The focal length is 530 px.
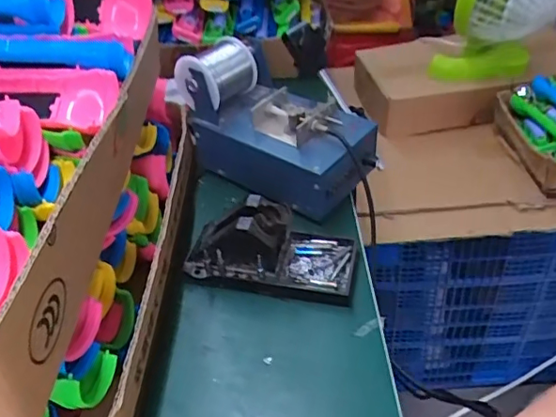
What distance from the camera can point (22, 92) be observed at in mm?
402

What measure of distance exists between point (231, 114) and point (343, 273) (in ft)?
0.730

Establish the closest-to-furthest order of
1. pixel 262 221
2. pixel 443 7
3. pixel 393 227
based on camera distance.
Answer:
pixel 262 221 → pixel 393 227 → pixel 443 7

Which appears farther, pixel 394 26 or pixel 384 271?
pixel 394 26

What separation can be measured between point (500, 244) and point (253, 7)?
1.797 feet

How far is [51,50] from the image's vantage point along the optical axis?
392 millimetres

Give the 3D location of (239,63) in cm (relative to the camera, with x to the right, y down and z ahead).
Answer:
(-4.1, -15.8, 57.8)

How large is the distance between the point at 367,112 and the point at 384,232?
0.312m

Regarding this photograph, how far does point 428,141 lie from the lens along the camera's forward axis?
962 mm

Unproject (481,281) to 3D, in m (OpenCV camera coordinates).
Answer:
(0.367, 0.131, 0.956)

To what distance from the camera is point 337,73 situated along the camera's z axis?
1151 millimetres

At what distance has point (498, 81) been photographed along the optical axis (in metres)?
0.918

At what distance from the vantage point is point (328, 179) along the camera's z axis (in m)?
0.528

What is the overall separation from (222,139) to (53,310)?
33.3 centimetres

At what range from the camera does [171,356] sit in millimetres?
458

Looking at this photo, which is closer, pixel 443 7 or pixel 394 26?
pixel 394 26

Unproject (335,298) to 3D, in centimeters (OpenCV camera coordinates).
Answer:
(5.2, 8.1, 47.6)

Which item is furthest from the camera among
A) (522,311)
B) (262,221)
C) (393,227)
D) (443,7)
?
(443,7)

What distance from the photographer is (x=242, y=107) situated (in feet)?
1.982

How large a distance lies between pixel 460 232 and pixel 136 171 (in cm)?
50.2

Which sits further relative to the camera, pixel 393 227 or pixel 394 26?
pixel 394 26

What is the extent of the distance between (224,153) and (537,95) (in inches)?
21.61

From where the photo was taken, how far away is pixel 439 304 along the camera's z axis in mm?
1007
